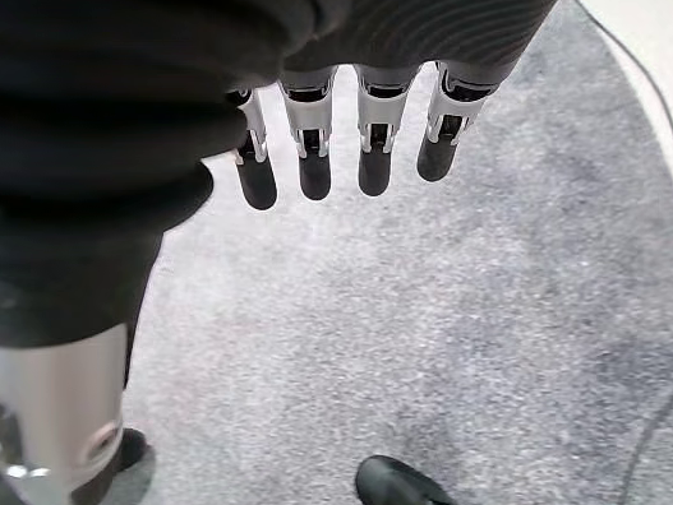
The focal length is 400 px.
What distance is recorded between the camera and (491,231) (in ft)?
2.168

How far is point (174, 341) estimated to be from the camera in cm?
67.2

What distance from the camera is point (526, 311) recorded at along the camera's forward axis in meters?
0.579

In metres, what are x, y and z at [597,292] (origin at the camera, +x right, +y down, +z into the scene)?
(0.377, 0.059, 0.574)

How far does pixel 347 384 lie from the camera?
22.77 inches

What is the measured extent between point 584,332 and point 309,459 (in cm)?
42.0

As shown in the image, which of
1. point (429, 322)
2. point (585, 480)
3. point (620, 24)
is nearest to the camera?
point (585, 480)

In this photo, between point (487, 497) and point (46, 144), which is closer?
point (46, 144)

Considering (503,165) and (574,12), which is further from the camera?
(574,12)

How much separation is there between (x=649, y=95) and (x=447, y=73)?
848mm

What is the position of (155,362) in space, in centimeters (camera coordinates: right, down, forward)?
(-29.9, 18.5, 65.9)

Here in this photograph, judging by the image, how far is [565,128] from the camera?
2.439 feet

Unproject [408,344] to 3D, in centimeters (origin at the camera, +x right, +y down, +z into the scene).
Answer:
(10.9, 14.0, 59.0)

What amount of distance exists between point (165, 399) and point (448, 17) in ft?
2.216

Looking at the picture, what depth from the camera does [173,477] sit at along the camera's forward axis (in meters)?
0.567

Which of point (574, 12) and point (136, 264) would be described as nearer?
point (136, 264)

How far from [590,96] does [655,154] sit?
0.171 m

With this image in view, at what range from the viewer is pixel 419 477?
0.482 meters

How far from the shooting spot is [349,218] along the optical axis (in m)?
0.731

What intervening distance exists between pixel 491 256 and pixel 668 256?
9.57 inches

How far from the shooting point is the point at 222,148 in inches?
2.72

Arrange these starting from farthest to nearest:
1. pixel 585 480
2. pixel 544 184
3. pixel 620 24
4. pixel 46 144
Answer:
pixel 620 24
pixel 544 184
pixel 585 480
pixel 46 144
